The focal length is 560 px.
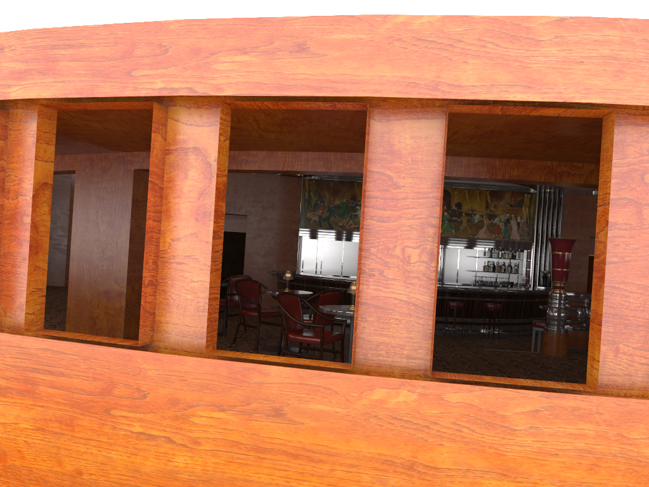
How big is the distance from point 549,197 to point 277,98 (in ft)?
43.0

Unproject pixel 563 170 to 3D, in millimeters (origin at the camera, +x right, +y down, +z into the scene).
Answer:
(2324, -787, 5458)

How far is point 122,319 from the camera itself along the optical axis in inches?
258

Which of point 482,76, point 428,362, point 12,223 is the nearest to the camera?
point 482,76

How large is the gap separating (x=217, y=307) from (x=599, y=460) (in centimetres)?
219

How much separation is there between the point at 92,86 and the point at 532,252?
13.6m

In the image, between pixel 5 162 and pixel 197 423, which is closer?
pixel 197 423

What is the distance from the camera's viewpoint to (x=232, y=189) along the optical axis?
1461 centimetres

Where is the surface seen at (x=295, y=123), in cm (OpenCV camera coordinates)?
(-23, -103, 454)

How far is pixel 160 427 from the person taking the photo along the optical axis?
318cm

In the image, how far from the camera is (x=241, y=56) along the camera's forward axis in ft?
10.2

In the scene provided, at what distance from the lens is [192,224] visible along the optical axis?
3394mm

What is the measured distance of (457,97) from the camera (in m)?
2.90

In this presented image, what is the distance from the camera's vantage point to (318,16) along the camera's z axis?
302 centimetres

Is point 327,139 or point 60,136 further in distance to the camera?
point 60,136

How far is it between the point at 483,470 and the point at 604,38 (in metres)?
2.26

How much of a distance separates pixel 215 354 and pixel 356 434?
2.99 ft

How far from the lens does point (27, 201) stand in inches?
148

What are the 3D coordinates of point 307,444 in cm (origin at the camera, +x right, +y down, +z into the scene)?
(-9, 103, 300)

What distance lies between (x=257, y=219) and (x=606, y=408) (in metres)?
12.5

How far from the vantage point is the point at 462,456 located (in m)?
2.88

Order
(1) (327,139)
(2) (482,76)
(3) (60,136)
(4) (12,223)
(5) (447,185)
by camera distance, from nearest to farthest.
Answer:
(2) (482,76)
(4) (12,223)
(1) (327,139)
(3) (60,136)
(5) (447,185)

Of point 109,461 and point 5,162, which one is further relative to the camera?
point 5,162
